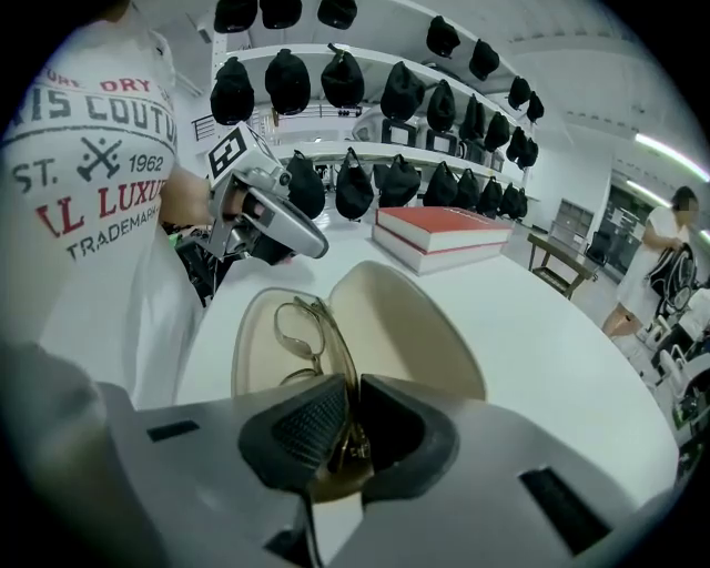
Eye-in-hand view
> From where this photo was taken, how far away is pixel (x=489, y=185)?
About 76.8 centimetres
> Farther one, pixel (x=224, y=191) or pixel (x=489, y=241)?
Pixel (x=489, y=241)
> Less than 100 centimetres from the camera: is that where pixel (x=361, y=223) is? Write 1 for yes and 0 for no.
1
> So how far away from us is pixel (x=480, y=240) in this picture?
About 25.2 centimetres
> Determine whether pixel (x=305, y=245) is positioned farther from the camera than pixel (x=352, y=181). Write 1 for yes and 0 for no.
0
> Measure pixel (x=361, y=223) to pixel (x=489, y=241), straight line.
About 64.0 centimetres
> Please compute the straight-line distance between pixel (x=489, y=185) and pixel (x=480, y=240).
About 96.1 centimetres
